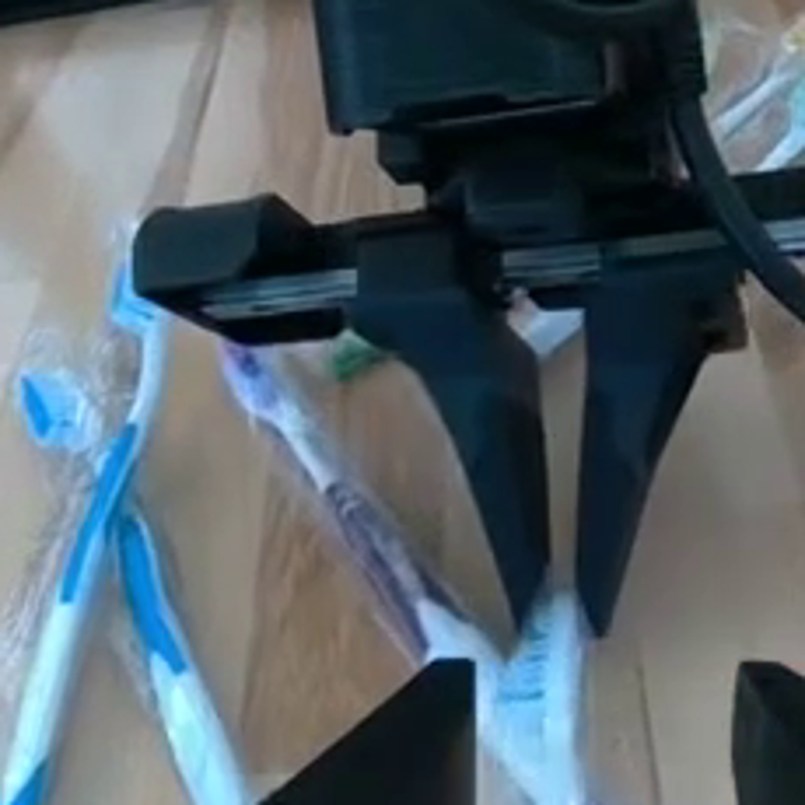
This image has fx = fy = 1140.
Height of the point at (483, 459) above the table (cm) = 3.9
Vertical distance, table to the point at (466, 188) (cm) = 8.3
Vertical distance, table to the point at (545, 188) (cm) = 8.3
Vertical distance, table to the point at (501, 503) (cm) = 3.3
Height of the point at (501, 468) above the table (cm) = 3.8
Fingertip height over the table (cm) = 11.6
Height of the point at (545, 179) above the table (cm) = 8.4
